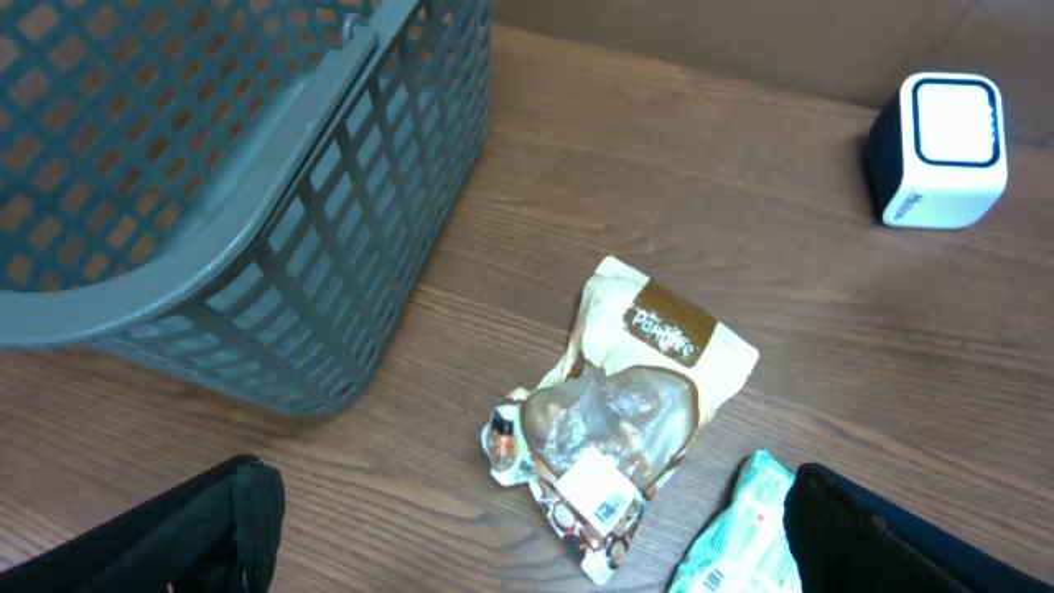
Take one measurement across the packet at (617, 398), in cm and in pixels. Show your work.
Physical size ≈ 20.6 cm
Edge pixels: (542, 509), (684, 301)
Size in the image = √((684 - 542)² + (509 - 301)²) = 252 px
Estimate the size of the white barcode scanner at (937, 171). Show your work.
Physical size ≈ 14.1 cm
Edge pixels: (937, 73), (937, 228)
Size in the image = 228 - 73 = 155 px
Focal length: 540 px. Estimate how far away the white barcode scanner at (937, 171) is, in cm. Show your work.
Distance from the camera = focal length · physical size / size in the image = 540 · 14.1 / 155 = 49.1 cm
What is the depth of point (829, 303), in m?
0.478
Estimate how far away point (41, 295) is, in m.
0.182
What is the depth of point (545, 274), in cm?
49.6
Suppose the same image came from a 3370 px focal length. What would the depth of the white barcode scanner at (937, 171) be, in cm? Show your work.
Distance from the camera = focal length · physical size / size in the image = 3370 · 14.1 / 155 = 306.6 cm
